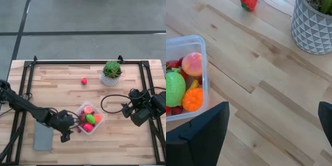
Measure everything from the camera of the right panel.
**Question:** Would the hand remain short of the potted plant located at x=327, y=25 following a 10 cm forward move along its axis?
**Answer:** yes

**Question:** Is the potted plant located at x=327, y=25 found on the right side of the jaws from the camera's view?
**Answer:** yes

